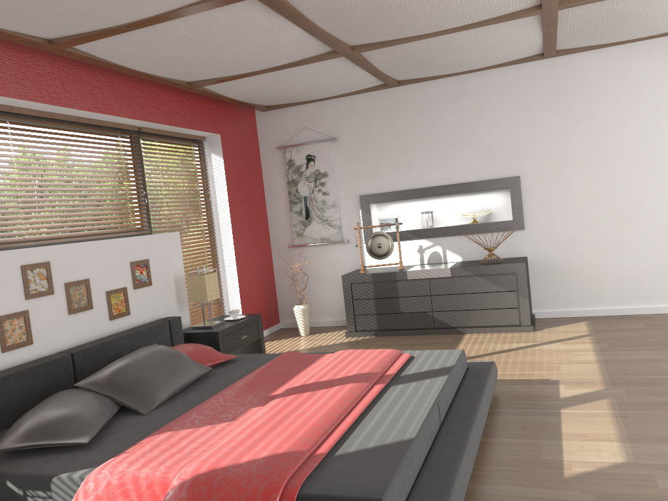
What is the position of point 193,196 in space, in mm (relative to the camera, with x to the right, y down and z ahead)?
(-1329, -509, 5470)

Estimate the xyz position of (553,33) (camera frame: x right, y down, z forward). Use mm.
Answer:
(1642, -1623, 4329)

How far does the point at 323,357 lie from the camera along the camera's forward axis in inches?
139

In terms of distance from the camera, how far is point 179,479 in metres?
2.01

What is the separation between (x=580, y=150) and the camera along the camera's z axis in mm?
5281

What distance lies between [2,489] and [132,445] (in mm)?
516

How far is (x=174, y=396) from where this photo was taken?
3.15m

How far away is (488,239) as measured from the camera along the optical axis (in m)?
5.64

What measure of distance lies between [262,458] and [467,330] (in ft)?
11.4

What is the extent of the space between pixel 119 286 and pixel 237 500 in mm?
2531

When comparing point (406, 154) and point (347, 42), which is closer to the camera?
point (347, 42)

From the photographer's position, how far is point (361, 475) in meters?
1.95

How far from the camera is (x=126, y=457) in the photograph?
226 centimetres

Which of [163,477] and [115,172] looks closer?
[163,477]

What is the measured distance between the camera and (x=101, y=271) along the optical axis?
153 inches

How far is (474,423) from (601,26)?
10.3 ft

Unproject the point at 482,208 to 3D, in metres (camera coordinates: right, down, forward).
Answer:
(1.51, -0.43, 5.87)

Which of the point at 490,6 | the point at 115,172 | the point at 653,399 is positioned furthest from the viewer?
the point at 115,172

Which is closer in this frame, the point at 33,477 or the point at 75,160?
the point at 33,477

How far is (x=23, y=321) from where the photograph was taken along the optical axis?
130 inches

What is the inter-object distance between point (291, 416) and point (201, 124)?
11.8ft

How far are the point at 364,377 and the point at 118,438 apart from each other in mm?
1188

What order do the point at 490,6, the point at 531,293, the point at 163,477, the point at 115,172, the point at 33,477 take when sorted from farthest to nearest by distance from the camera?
the point at 531,293 > the point at 115,172 > the point at 490,6 > the point at 33,477 > the point at 163,477
